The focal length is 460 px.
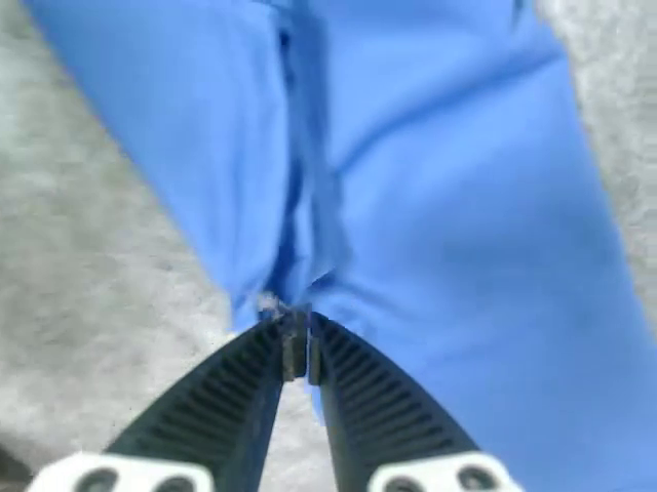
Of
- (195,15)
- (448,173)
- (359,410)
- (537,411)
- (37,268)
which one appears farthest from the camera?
(537,411)

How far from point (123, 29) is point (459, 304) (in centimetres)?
15.9

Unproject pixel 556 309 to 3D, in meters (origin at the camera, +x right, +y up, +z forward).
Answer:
(0.092, -0.026, 0.195)

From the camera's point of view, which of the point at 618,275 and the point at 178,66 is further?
the point at 618,275

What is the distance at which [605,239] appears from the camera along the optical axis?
0.180 m

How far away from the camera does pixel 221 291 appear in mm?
194

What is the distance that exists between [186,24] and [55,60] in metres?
0.047

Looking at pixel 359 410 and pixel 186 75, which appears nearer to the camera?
pixel 359 410

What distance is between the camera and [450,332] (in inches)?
7.93

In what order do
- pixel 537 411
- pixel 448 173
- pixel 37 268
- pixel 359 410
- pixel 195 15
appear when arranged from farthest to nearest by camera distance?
pixel 537 411
pixel 37 268
pixel 448 173
pixel 195 15
pixel 359 410

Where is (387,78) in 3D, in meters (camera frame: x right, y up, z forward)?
(0.016, 0.056, 0.154)

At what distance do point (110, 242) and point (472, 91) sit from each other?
14.8 cm

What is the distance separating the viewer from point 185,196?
175mm

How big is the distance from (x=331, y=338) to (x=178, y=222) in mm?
91

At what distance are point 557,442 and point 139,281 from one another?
0.697 feet

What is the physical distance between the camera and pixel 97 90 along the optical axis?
15.8 cm

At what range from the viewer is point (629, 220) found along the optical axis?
0.178 metres

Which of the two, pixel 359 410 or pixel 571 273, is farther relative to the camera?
pixel 571 273

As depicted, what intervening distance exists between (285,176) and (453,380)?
122mm

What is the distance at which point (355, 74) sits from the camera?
154mm

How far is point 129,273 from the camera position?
0.191 metres

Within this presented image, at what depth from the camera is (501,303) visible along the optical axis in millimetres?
194

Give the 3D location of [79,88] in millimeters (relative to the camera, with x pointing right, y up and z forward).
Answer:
(-88, 54, 158)
